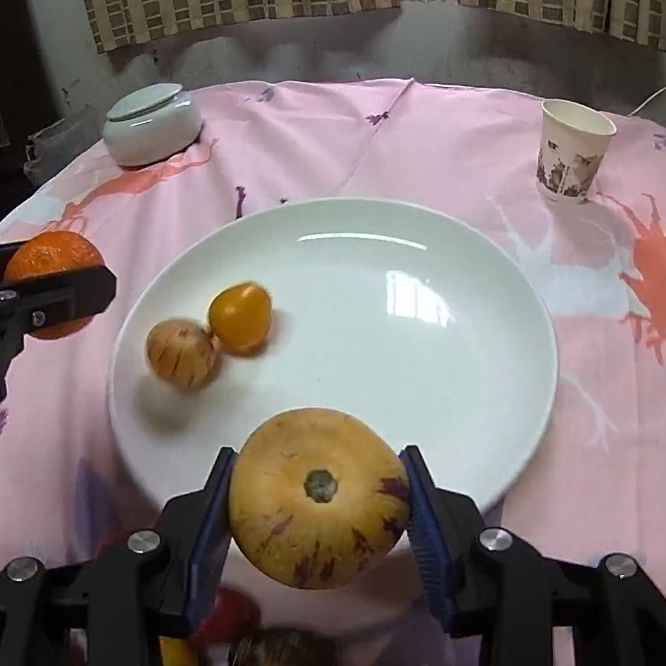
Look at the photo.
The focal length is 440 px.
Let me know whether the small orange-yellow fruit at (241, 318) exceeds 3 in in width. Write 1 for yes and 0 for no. 0
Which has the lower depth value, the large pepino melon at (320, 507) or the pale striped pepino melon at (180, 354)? The large pepino melon
